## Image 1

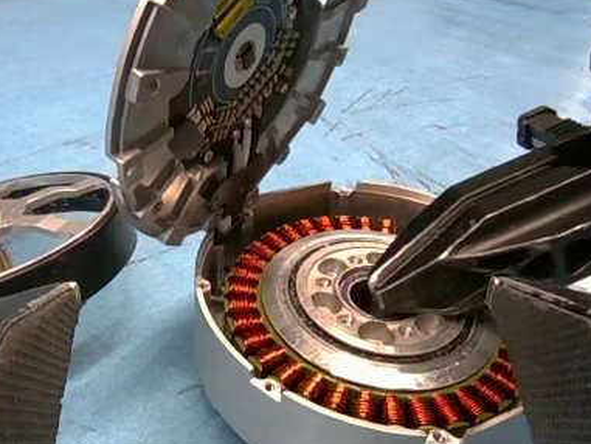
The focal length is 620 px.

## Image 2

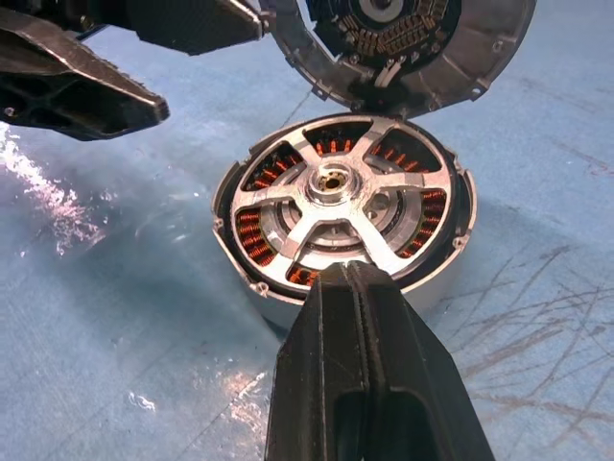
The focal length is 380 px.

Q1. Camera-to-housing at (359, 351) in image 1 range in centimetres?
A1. 13.7

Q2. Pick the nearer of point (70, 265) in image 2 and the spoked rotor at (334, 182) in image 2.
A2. spoked rotor at (334, 182) in image 2

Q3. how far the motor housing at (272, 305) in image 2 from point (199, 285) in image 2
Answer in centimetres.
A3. 5.3

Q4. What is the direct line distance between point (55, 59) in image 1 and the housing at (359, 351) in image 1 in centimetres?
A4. 28.2

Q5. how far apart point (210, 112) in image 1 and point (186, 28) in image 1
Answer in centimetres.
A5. 3.2

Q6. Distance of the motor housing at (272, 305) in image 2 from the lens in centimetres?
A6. 12.1

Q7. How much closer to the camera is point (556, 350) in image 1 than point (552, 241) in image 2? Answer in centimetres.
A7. 7.2

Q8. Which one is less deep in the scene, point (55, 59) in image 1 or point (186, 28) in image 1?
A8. point (186, 28) in image 1

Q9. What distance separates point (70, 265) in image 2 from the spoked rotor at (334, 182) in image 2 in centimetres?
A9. 12.8

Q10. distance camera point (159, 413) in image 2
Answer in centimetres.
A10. 13.1

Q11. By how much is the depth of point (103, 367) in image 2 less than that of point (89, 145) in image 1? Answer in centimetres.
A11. 11.9

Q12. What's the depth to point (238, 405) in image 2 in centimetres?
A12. 13.1

